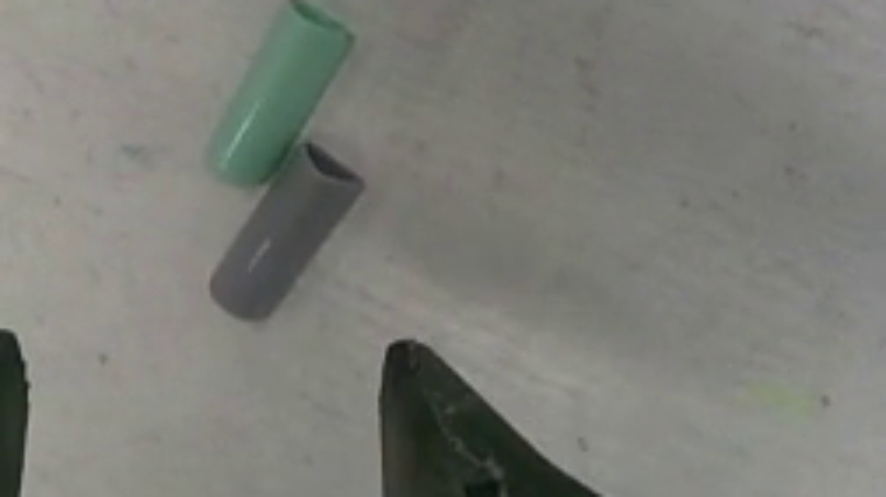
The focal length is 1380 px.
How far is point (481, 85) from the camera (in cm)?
22.2
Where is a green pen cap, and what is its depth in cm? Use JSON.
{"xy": [306, 43], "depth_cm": 22.1}
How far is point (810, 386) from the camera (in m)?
0.21
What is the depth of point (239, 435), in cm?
24.8
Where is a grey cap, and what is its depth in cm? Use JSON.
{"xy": [313, 190], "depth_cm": 22.4}
